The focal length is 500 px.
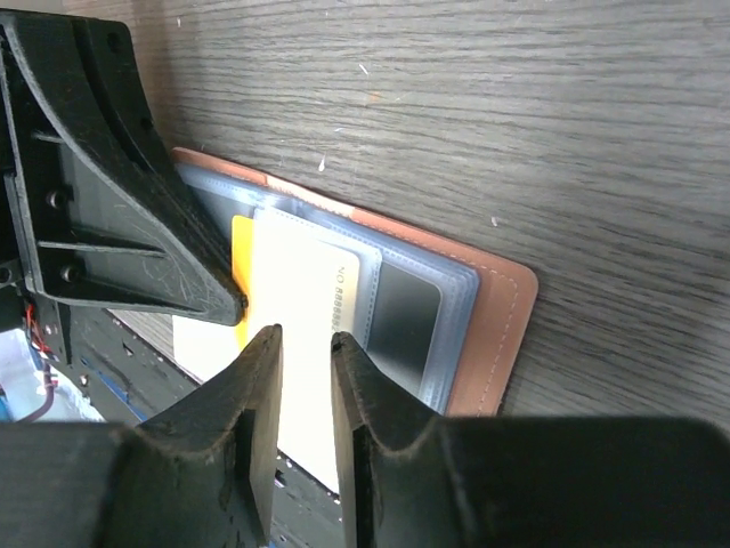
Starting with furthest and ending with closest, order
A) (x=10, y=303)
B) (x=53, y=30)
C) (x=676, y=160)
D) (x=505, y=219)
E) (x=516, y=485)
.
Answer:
(x=10, y=303)
(x=53, y=30)
(x=505, y=219)
(x=676, y=160)
(x=516, y=485)

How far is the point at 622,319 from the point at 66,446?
112 millimetres

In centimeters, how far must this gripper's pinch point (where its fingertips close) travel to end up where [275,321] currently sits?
2.9

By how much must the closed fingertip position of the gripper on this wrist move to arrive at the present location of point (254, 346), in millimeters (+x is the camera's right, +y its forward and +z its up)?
(-9, -27, 2)

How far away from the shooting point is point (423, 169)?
0.14 meters

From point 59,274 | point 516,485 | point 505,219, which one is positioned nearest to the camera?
point 516,485

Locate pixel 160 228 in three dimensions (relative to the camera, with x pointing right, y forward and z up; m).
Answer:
(-0.072, 0.166, 0.016)

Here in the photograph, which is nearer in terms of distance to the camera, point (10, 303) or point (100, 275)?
point (100, 275)

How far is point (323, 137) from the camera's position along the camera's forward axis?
0.16m

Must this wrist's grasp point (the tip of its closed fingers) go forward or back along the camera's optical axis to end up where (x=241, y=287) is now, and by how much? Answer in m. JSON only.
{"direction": "forward", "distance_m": 0.030}

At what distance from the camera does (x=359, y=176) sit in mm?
150

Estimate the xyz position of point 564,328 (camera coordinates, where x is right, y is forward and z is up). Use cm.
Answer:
(4.7, 12.1, -1.3)

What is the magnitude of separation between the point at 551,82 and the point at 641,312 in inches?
2.06

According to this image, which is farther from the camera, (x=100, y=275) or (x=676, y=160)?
(x=100, y=275)

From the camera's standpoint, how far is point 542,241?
12.0cm

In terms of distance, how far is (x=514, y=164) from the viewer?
119 mm

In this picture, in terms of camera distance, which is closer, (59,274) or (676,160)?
(676,160)

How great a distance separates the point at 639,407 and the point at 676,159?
0.175ft

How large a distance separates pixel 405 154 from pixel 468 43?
31 millimetres

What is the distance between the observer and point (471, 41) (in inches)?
4.68

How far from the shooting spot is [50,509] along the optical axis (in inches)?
1.11

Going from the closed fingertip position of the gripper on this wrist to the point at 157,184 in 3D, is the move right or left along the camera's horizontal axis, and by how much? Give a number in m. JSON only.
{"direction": "left", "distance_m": 0.057}

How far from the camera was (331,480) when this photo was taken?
19.0 cm

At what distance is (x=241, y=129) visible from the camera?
0.594 ft

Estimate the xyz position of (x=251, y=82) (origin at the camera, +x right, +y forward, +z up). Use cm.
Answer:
(-4.0, 17.1, 6.7)

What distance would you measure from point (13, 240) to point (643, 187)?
20.5 centimetres
